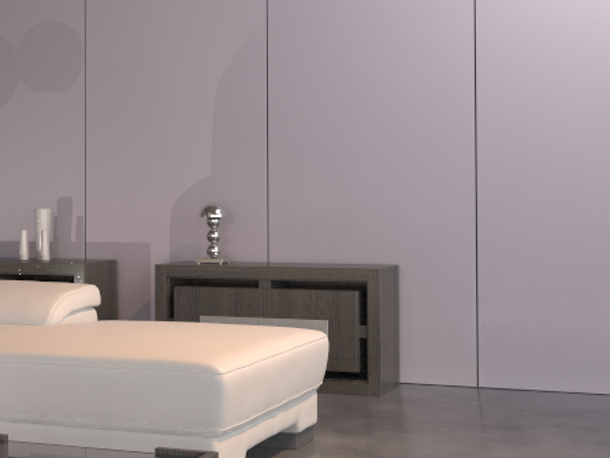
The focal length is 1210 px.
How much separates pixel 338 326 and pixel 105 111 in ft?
5.71

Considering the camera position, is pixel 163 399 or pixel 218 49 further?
pixel 218 49

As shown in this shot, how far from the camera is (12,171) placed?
633 centimetres

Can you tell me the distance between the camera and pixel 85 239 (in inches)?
245

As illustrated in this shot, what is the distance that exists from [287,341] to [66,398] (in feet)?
2.60

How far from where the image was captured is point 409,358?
18.8ft

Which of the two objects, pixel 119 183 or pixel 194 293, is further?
pixel 119 183

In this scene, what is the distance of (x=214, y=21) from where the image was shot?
5.97 m

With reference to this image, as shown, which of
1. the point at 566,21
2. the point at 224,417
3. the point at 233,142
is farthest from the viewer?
the point at 233,142

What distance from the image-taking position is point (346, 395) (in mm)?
5362

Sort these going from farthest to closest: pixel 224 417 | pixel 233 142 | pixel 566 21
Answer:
1. pixel 233 142
2. pixel 566 21
3. pixel 224 417

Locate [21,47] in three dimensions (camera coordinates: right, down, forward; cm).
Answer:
(-151, -97, 630)

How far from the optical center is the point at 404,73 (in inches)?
224

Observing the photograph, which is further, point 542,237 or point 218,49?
point 218,49

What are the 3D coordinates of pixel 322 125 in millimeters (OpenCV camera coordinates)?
(79, -498, 5822)

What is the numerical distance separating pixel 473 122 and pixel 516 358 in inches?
42.6

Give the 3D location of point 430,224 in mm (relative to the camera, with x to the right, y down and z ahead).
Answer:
(571, -21, 5678)

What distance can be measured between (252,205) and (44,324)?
185 centimetres

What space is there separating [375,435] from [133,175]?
2243mm

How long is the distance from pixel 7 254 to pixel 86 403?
2.99 meters

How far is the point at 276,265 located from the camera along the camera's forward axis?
218 inches

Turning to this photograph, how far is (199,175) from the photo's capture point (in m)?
6.01

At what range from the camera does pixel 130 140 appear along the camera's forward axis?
6122 millimetres
